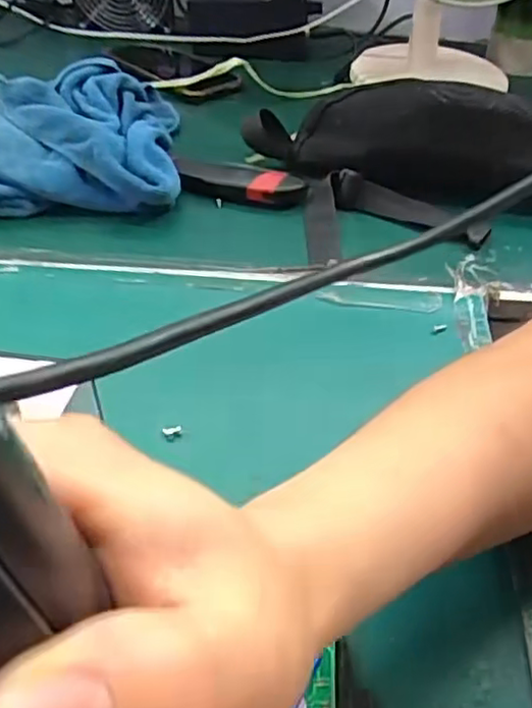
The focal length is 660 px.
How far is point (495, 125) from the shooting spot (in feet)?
1.766

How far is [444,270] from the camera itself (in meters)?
0.501

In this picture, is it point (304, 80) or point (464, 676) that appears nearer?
point (464, 676)

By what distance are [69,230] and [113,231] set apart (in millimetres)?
32

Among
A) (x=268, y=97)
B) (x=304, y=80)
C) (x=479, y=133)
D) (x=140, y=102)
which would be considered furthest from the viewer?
(x=304, y=80)

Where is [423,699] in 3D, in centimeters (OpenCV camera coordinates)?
(6.5, 14.0, 27.0)

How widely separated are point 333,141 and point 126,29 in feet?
1.469

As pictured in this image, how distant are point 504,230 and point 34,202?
0.383 meters

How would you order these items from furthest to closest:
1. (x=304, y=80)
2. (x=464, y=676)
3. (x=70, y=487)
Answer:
(x=304, y=80), (x=464, y=676), (x=70, y=487)

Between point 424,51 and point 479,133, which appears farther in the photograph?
point 424,51

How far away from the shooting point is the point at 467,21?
85.9cm

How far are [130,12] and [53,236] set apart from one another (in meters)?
0.492

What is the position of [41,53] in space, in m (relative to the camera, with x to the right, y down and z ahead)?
(-0.266, -0.367, 0.829)

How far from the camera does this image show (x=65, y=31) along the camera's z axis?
882mm

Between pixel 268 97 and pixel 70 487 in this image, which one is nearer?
pixel 70 487

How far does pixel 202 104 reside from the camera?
28.74 inches

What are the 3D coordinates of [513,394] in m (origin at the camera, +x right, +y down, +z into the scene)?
(0.104, 0.017, 0.264)

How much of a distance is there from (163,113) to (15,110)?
0.529 ft

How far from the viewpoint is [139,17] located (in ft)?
2.891

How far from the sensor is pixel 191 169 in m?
0.588

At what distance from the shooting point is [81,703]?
0.089 metres

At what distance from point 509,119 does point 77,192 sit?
0.365m

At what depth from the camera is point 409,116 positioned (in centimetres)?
55.6
